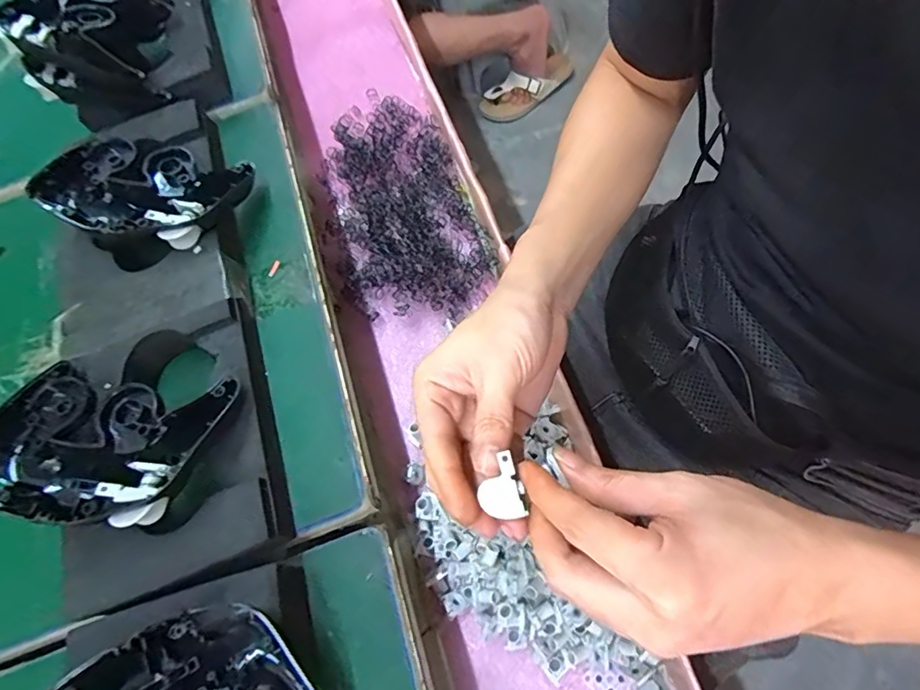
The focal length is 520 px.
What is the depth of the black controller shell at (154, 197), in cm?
40.8
